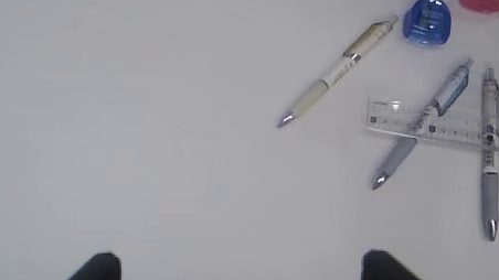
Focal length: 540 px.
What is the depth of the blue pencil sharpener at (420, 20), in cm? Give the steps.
True span ≈ 3.9 cm
Endpoints: (403, 20), (450, 20)
Apparent span = 450 - 403 = 47 px
Depth = focal length × true span / apparent span = 540 × 3.9 / 47 = 44.8 cm
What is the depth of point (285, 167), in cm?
44.0
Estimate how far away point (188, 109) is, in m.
0.443
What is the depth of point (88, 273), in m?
0.106
